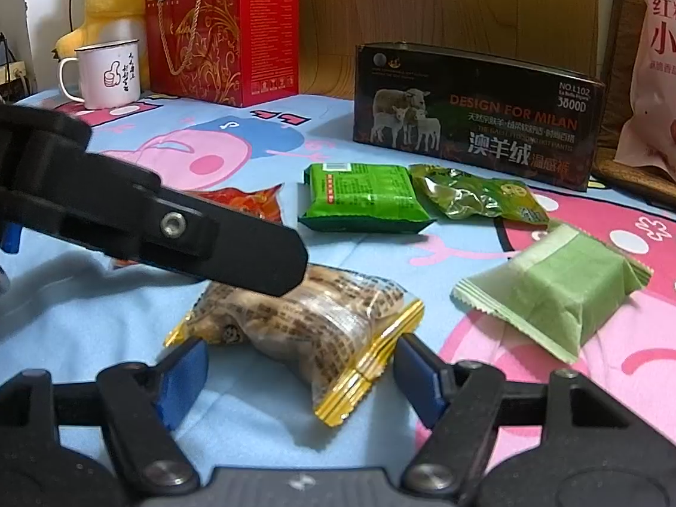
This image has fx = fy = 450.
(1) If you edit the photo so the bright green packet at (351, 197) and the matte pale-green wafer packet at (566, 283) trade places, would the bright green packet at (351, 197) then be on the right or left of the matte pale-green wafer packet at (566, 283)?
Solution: right
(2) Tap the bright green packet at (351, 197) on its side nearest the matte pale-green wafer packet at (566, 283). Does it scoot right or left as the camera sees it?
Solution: left
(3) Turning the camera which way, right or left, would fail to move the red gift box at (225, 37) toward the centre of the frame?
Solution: right
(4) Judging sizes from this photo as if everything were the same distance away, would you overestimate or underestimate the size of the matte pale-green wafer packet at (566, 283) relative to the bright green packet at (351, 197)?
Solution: overestimate
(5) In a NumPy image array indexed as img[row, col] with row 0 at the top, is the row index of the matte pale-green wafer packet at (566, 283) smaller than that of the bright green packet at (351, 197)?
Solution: no
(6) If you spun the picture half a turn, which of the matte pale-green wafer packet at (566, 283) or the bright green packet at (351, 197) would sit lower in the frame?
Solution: the bright green packet
